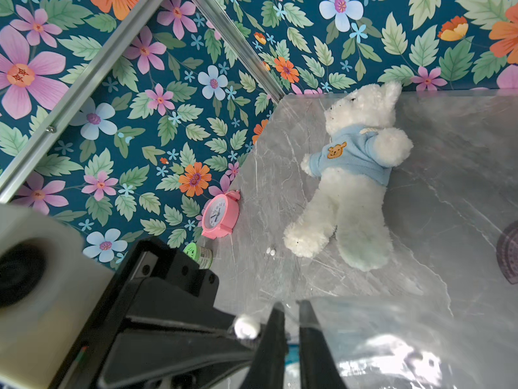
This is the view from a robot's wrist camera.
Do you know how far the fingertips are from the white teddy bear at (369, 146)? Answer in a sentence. The white teddy bear at (369, 146) lies roughly 0.277m from the fingertips.
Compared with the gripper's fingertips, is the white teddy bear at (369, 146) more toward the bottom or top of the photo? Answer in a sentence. The white teddy bear at (369, 146) is closer to the top edge than the gripper's fingertips.
